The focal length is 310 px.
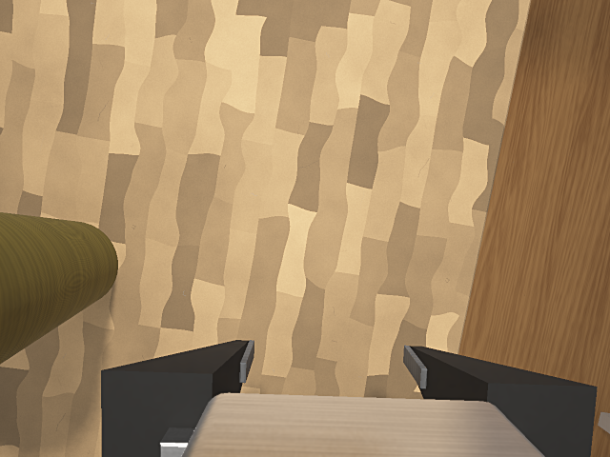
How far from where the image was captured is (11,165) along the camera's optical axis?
20.8 centimetres

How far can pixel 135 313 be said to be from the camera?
21.4cm

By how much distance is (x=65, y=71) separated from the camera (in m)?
0.205

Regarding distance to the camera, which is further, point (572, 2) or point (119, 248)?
point (572, 2)

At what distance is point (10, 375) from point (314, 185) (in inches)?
9.75

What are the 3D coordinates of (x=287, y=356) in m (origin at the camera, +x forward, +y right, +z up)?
(0.217, -0.012, -0.089)

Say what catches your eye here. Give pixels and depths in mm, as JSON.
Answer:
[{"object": "cup", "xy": [49, 275], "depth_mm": 145}]

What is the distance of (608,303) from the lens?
0.965 metres

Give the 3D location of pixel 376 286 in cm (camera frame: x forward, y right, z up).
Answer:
(21.4, 4.9, -4.0)

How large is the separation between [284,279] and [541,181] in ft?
3.428

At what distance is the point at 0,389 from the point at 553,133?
1257mm

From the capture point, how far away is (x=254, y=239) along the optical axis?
0.212 meters

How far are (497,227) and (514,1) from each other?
880 mm

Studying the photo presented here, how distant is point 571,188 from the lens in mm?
944

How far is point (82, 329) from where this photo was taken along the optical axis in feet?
0.704

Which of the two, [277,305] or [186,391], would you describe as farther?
[277,305]

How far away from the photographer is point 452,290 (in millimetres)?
215

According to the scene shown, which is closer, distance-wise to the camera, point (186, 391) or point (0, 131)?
point (186, 391)
